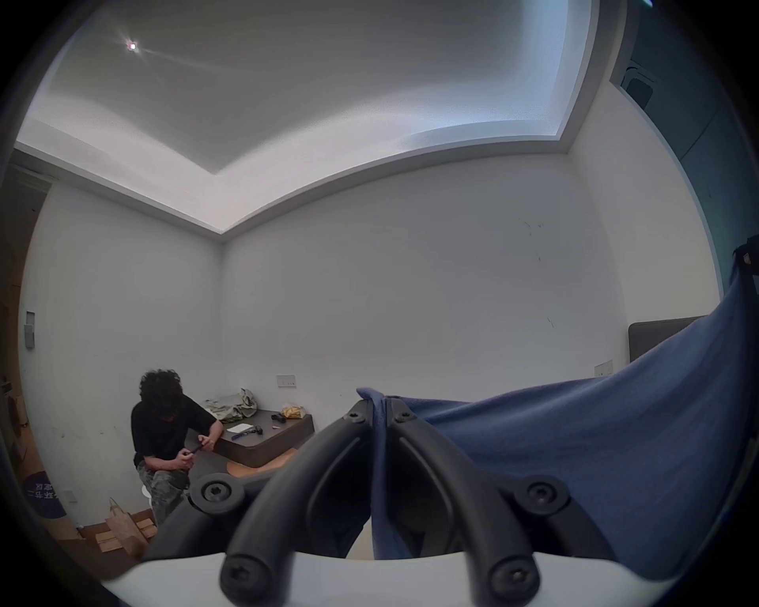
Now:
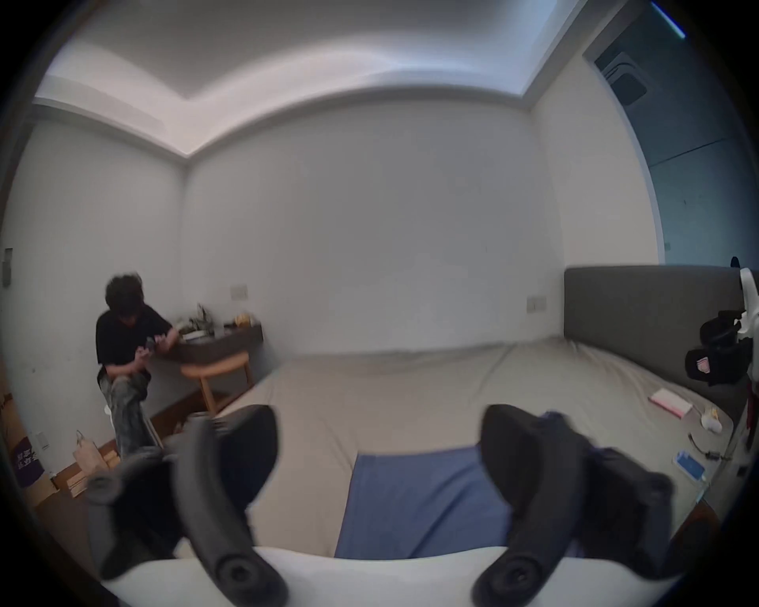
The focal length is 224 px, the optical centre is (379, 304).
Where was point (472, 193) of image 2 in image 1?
[532, 262]
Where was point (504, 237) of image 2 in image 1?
[569, 308]
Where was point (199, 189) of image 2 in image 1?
[236, 267]
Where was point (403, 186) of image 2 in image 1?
[458, 265]
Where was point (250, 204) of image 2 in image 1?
[292, 289]
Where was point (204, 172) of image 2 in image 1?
[240, 249]
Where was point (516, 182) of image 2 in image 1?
[573, 241]
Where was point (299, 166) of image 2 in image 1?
[342, 247]
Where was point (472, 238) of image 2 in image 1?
[538, 315]
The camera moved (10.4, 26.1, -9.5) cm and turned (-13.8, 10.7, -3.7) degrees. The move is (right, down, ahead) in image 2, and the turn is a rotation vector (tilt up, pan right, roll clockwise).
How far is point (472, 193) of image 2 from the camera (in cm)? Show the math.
Same point in image 1: (532, 262)
Lens distortion: too large to triangulate
Estimated depth ~ 130.4 cm
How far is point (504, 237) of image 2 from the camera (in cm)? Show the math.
Same point in image 1: (569, 308)
Lens distortion: too large to triangulate
Estimated depth ~ 131.7 cm
